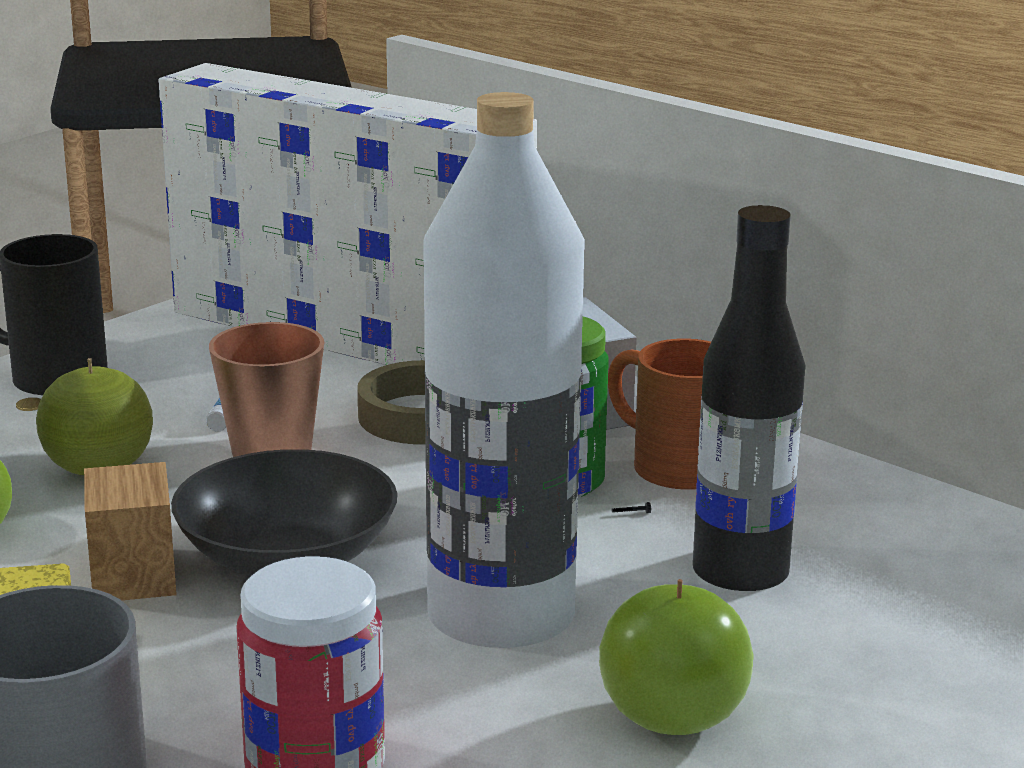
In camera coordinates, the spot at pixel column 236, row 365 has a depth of 4.1 feet.
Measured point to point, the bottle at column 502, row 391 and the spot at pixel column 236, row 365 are 1.0 feet apart.
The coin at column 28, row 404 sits 4.5 feet from the camera.
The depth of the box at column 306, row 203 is 4.7 feet.
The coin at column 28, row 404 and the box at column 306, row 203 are 0.8 feet apart.
